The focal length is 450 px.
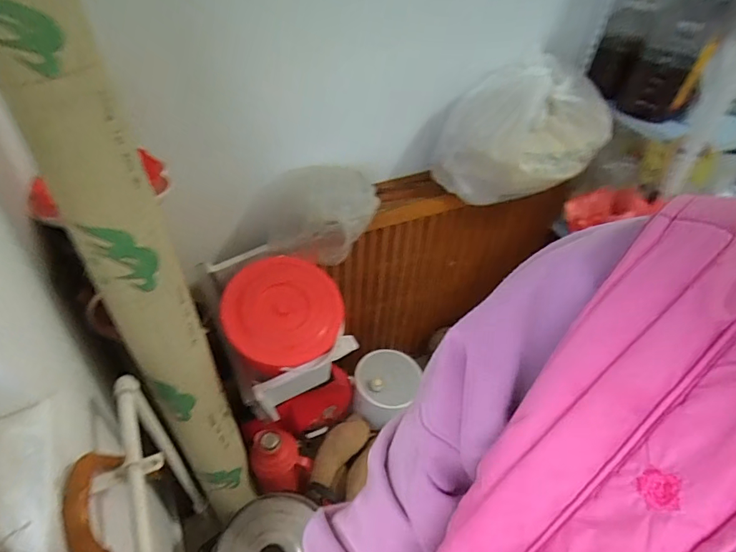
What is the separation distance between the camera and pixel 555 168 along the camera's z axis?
122.1cm

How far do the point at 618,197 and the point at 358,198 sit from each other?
0.713 meters

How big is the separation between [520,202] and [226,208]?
31.94 inches

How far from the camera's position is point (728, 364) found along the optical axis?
0.147m

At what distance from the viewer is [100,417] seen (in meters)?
0.803

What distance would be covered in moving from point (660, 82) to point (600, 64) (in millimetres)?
151

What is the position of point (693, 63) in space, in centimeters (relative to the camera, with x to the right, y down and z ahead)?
(77.9, -51.2, 115.0)

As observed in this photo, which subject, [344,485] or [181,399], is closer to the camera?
[181,399]

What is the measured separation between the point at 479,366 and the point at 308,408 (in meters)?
1.106

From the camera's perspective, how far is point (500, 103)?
110.6 cm

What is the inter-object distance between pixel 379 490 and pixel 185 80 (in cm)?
74.6

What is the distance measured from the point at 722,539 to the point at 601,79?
1.357m

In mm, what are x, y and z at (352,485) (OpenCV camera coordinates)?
(-42, 542, 1177)

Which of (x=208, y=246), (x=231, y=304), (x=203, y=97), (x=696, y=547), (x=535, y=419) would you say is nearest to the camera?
(x=696, y=547)

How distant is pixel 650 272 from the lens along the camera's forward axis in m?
0.166

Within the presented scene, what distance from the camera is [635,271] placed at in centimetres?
16.9

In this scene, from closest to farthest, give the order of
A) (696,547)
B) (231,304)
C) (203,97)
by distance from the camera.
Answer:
(696,547) < (203,97) < (231,304)

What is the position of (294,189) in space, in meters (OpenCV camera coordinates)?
(-0.167, -0.196, 1.021)

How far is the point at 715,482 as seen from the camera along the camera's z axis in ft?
0.450

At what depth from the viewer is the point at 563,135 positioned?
119.8cm

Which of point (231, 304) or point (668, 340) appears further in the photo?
point (231, 304)

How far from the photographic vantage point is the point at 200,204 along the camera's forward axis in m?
1.014
